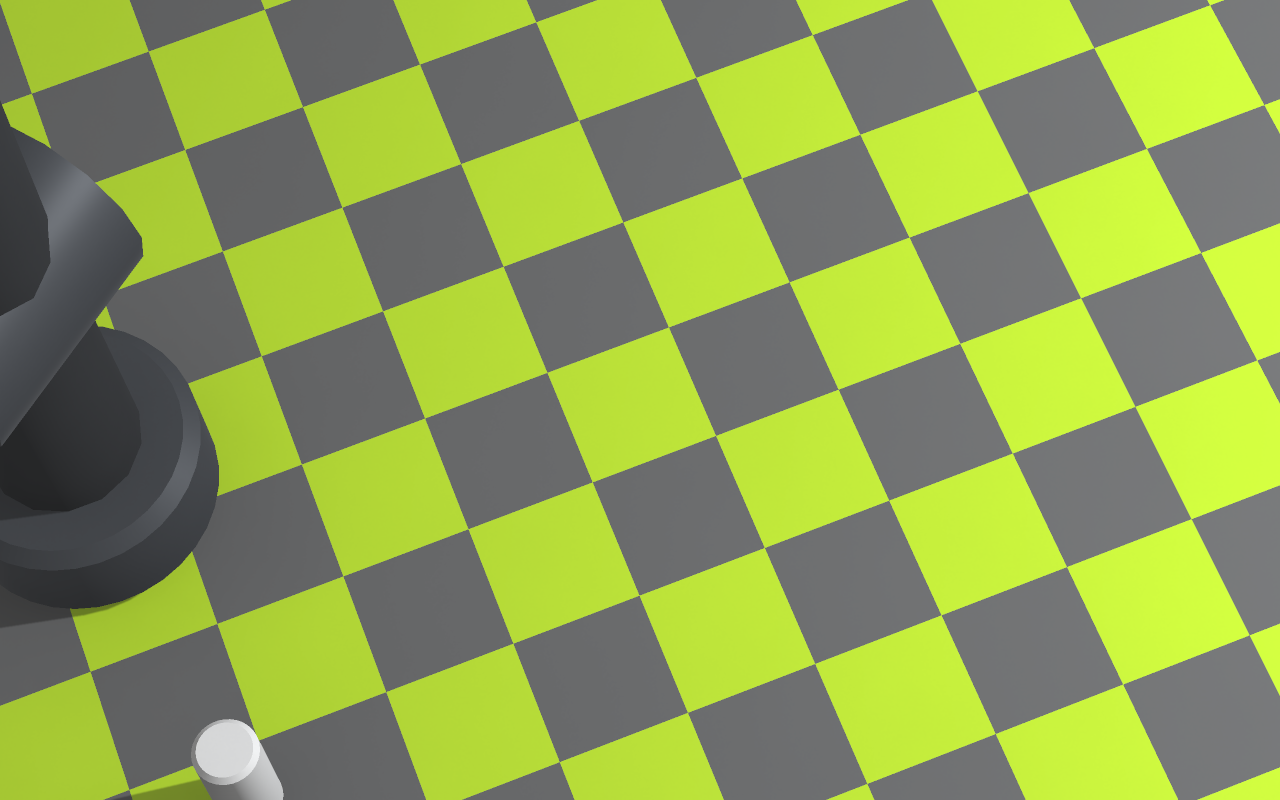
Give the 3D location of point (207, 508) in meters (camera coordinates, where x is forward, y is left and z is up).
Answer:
(0.951, 0.119, -0.030)

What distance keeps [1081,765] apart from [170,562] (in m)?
0.253

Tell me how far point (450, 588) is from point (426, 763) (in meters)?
0.051

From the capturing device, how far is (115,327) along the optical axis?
38.94 inches

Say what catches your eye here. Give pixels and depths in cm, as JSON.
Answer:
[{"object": "cylinder", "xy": [234, 763], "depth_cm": 88.7}]

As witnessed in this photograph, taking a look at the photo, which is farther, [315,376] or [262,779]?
[315,376]

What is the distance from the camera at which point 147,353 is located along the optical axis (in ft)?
3.102

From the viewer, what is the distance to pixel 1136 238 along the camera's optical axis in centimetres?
97.6

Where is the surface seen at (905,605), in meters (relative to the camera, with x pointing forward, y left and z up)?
(0.933, -0.072, -0.056)

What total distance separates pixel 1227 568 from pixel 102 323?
326mm

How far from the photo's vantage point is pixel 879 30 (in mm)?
1013

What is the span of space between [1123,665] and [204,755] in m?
0.244

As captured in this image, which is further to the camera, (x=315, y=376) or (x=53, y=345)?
(x=315, y=376)

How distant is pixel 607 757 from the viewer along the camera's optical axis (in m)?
0.921

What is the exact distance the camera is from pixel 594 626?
3.075 feet

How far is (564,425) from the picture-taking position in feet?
3.164

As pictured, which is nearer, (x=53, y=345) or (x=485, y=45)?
(x=53, y=345)

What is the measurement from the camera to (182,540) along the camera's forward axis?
0.943m
